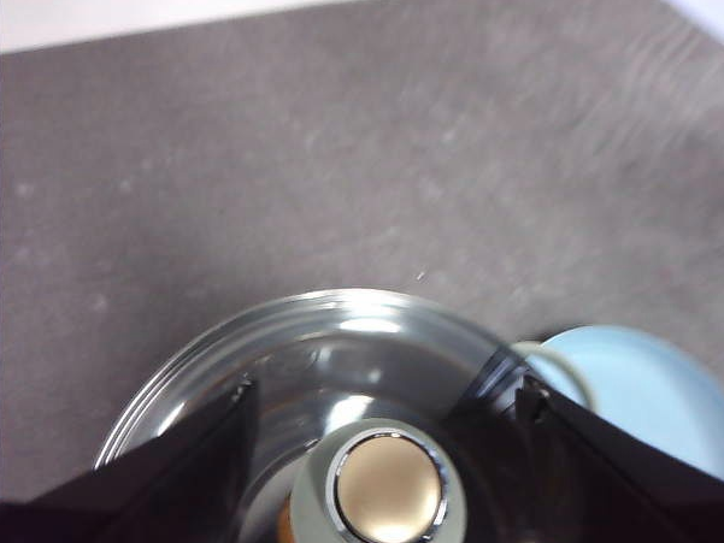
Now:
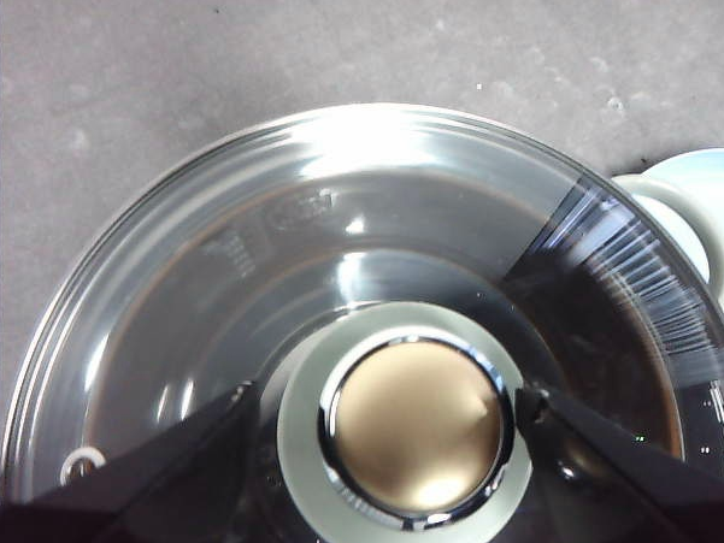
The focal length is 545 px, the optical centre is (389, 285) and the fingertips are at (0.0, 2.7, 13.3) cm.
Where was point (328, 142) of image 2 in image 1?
[320, 314]
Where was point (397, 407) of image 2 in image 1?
[378, 476]
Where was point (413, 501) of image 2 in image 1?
[385, 537]
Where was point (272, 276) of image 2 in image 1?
[272, 408]
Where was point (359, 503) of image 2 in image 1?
[351, 538]
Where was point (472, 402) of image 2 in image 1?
[425, 479]
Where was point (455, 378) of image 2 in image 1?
[414, 462]
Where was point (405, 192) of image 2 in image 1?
[372, 350]
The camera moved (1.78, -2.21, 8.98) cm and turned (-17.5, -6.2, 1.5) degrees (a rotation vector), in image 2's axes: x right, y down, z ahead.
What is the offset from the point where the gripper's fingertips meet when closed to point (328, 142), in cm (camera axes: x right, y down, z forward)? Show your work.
Same point in image 1: (320, 314)
Lens distortion: small
Corrected for the turn = (320, 314) rotated by (17.5, 6.2, -1.5) degrees = (377, 146)
Shift in x = 377 - 328 = 49 px
Pixels from centre = 377 - 389 = -12 px
Depth = (focal length * move right - pixels from centre * move ahead) / shift = (545 * 1.78 - (-12) * 8.98) / 49 = (970.1 - (-107.76)) / 49 = 1077.86 / 49 = 22.0 cm
Right of the camera = (x - centre x) * depth / focal length = (328 - 389) * 22.0 / 545 = -2.5 cm
Down from the camera = (y - centre y) * depth / focal length = (142 - 285) * 22.0 / 545 = -5.8 cm
From the fingertips = (right, down, depth) - fingertips = (-2.5, -5.8, 22.0) - (0.0, 2.7, 13.3) = (-2.5, -8.5, 8.7) cm
Is that point where the fingertips would close? no
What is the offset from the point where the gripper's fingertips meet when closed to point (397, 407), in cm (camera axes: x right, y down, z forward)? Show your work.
Same point in image 1: (378, 476)
Lens distortion: small
Corrected for the turn = (378, 476) rotated by (17.5, 6.2, -1.5) degrees = (439, 302)
Shift in y = 302 - 407 = -105 px
Pixels from centre = 302 - 285 = 17 px
Depth = (focal length * move down - pixels from centre * move ahead) / shift = (545 * (-2.21) - 17 * 8.98) / (-105) = (-1204.45 - 152.66) / (-105) = -1357.11 / (-105) = 12.9 cm
Right of the camera = (x - centre x) * depth / focal length = (397 - 389) * 12.9 / 545 = 0.2 cm
Down from the camera = (y - centre y) * depth / focal length = (407 - 285) * 12.9 / 545 = 2.9 cm
From the fingertips = (right, down, depth) - fingertips = (0.2, 2.9, 12.9) - (0.0, 2.7, 13.3) = (0.2, 0.2, -0.4) cm
Is that point where the fingertips would close? yes
